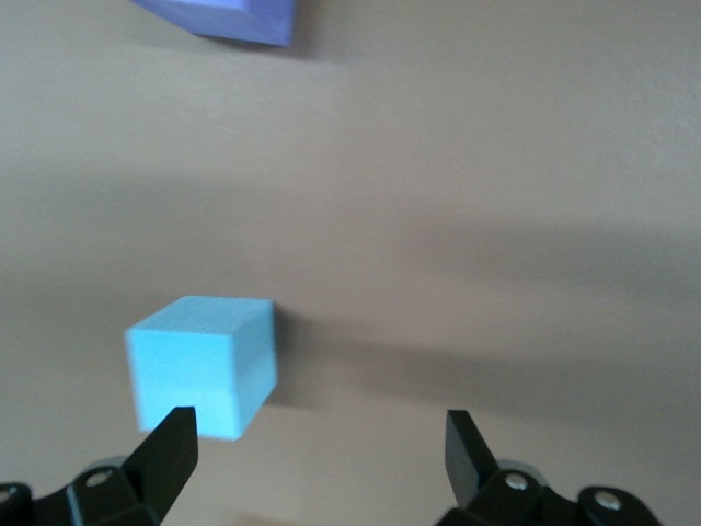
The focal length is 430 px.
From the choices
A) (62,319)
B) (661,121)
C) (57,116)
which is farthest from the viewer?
(62,319)

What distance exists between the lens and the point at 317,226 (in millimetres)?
252

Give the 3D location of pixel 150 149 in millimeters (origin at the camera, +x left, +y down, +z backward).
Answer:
(123, -70, -257)

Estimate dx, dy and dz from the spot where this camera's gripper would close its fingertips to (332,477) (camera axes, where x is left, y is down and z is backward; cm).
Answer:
(0.4, 8.9, -13.2)

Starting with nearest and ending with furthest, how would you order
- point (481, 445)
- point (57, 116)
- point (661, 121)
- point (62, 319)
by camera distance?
point (481, 445), point (661, 121), point (57, 116), point (62, 319)

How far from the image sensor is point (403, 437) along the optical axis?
0.914 ft

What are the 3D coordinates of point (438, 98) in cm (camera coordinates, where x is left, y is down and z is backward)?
(-4.5, -8.9, -22.5)

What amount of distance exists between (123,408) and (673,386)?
1.188ft

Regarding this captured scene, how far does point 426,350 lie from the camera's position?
0.856ft

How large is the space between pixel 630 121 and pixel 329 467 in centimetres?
27.8

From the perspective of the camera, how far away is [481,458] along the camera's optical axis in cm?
11.6

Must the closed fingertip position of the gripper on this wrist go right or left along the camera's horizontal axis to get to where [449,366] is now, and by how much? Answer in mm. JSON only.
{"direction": "right", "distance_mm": 70}

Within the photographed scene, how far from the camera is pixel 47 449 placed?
331mm

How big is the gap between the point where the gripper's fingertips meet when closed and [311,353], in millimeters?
111

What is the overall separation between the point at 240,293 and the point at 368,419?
11.8 cm

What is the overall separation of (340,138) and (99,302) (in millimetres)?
201

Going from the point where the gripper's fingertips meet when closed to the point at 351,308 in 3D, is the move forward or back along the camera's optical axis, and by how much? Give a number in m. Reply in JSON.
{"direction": "forward", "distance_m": 0.098}

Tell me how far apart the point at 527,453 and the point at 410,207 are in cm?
17.3

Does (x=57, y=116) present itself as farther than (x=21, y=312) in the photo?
No

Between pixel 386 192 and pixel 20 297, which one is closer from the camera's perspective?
pixel 386 192

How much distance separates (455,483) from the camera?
0.440ft

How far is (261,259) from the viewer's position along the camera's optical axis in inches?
10.37

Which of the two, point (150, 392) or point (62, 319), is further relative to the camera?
point (62, 319)

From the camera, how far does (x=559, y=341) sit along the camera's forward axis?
0.246m

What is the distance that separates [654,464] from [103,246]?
1.228 ft

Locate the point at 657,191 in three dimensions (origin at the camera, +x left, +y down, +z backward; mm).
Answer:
(-159, -38, -219)

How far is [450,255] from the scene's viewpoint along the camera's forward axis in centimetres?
24.4
